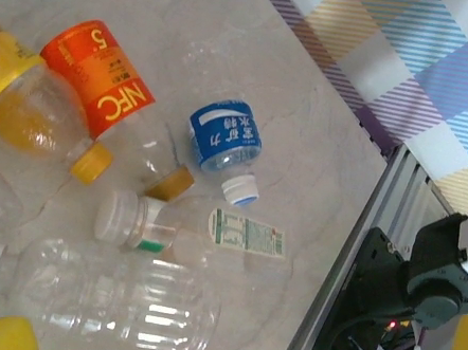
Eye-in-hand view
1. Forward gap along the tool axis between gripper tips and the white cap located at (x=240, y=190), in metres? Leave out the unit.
0.26
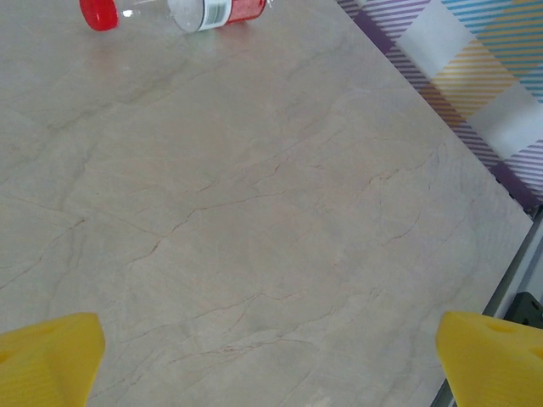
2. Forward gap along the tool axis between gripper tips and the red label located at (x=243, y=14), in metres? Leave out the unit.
0.37
